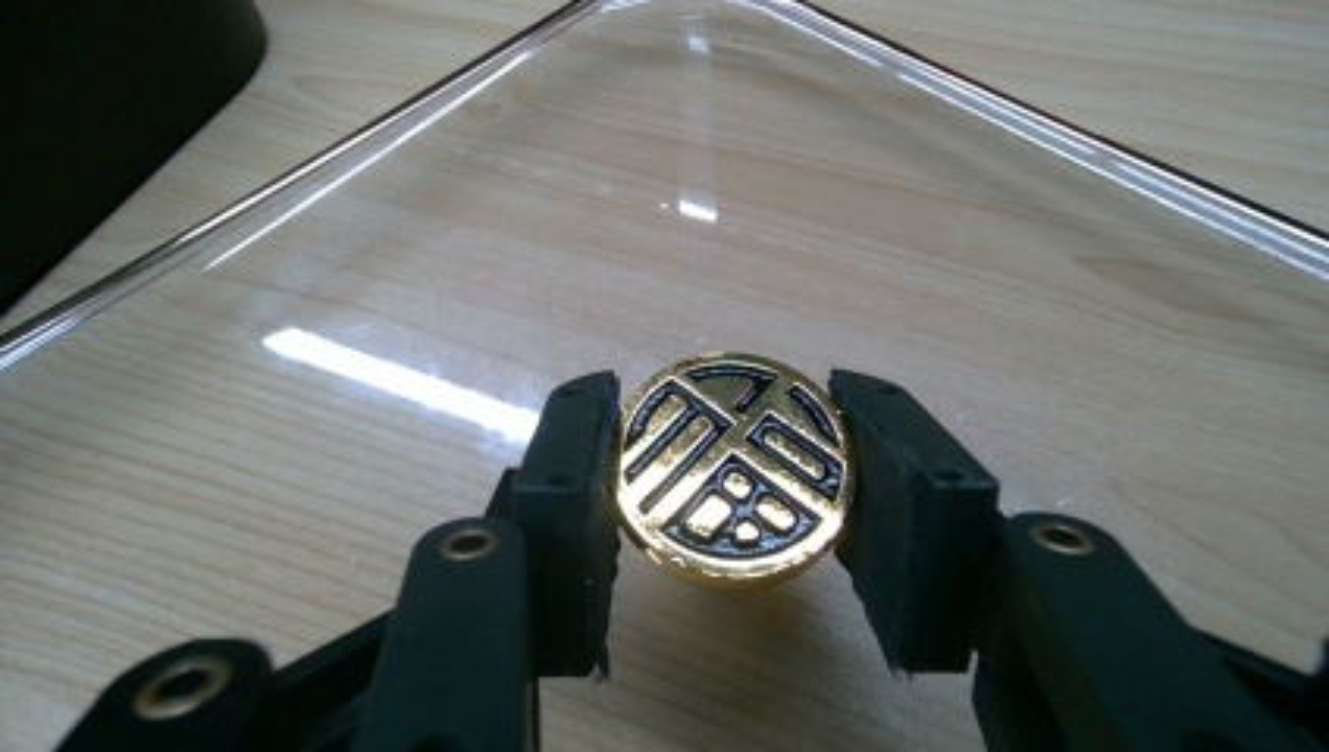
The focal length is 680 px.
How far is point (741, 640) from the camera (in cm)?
11.9
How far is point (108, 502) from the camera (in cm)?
13.5
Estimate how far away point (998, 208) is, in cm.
16.9
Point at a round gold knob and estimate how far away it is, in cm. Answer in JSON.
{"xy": [735, 474], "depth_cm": 8.7}
